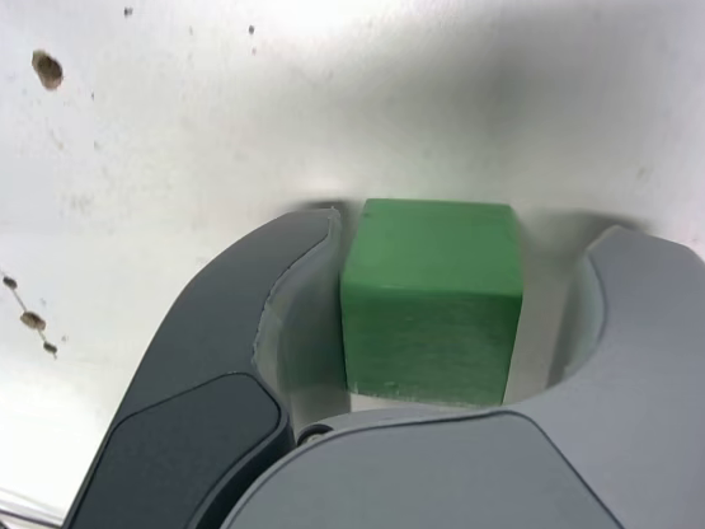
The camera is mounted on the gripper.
Which is farther away in this picture, the surface at (178, 417) or the green cube @ (431, 300)?
It would be the green cube @ (431, 300).

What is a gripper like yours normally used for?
It is normally used for grasping and holding objects.

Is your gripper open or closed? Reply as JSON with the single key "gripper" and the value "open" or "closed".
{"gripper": "open"}

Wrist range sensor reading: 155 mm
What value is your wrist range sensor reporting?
The wrist range sensor is reporting 155 mm.

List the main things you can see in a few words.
Green cube, grey gripper jaws, pale surface with brown spots

